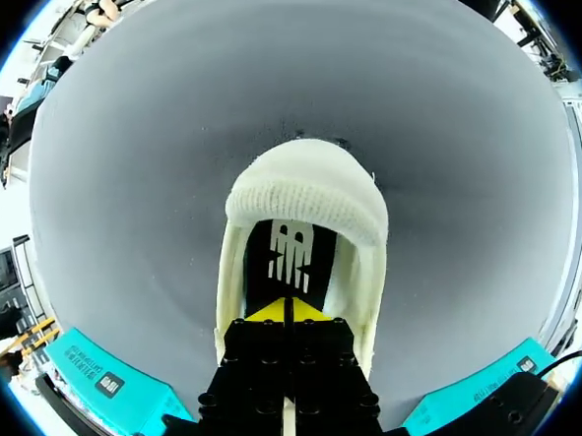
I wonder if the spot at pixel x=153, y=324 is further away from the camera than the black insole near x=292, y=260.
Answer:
yes
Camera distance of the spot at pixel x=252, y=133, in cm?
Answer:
About 15.6 cm from the camera.
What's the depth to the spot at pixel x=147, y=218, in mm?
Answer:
175 mm or so.
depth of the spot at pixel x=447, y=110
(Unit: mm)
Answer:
It's 137 mm away.
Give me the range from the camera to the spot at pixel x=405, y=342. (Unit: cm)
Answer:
Roughly 17.2 cm.
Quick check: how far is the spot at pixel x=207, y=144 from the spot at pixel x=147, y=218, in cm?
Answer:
The distance is about 9.9 cm.
